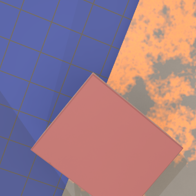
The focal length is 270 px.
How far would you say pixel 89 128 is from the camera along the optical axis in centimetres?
15.1

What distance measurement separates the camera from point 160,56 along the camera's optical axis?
0.605 feet

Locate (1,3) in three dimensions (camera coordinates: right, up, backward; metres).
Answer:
(-0.062, 0.061, -0.182)

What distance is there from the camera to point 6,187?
196 millimetres

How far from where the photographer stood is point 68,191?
0.194 metres

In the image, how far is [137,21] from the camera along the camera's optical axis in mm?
182

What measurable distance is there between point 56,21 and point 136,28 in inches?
2.11

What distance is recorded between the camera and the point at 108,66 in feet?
0.615

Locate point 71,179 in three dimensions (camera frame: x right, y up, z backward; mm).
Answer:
(-15, -46, -155)

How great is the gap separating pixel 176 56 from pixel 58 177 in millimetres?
118

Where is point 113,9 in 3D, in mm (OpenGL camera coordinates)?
(10, 59, -183)

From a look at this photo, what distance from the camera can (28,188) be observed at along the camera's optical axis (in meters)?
0.196

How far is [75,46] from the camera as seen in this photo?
0.609ft

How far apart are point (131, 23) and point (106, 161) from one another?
3.60 inches

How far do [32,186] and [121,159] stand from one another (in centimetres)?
7.8

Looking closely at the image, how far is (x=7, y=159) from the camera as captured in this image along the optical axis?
0.635ft
